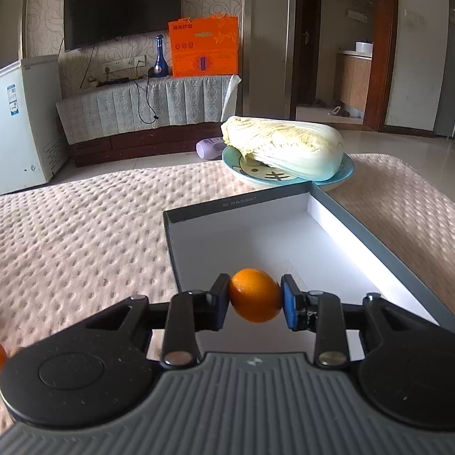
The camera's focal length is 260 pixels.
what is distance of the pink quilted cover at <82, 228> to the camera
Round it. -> 29 centimeters
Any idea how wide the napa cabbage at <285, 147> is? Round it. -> 7 centimeters
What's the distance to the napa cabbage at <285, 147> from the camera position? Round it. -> 36 centimeters
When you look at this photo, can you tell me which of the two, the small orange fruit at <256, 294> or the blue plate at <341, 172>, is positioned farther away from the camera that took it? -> the blue plate
